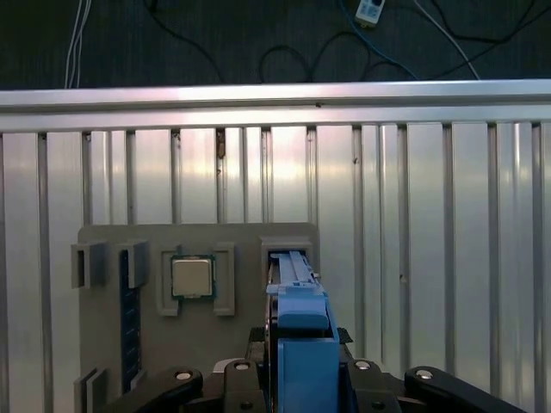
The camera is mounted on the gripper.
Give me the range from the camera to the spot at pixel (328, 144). Approximately 11.8 inches.
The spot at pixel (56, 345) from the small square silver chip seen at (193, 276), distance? I get 5.7 inches.
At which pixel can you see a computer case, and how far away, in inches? I don't see a computer case.
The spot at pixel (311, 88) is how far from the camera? That's 11.7 inches.
